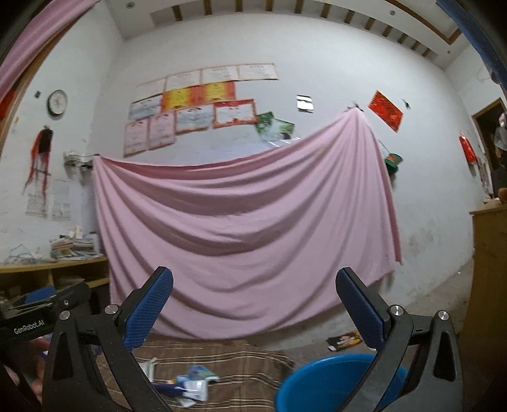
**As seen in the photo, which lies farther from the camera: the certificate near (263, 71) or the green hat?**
The certificate

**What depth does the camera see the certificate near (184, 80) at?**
116.8 cm

